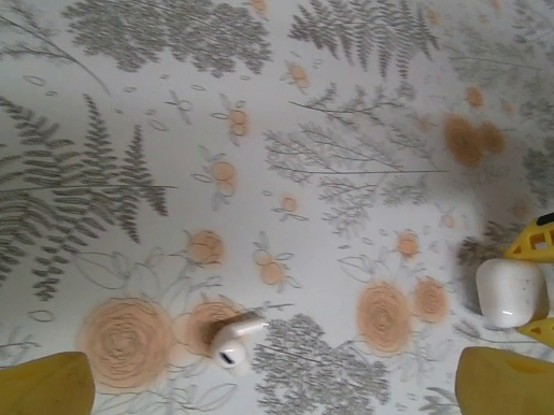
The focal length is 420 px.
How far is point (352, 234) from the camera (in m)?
0.257
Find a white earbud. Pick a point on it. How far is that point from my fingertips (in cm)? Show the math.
Where the fingertips would meet: pixel (274, 368), depth ≈ 9.4 cm
White earbud: pixel (227, 352), depth ≈ 18.7 cm
Ahead = object depth - fingertip depth = 18.7 - 9.4 = 9.3 cm
Right of the fingertips ≈ -1.9 cm
Down from the fingertips ≈ 2.6 cm
Total distance = √(ahead² + right² + down²) = √(9.3² + (-1.9)² + 2.6²) = 9.8 cm
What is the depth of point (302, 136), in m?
0.263
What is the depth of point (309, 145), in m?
0.262
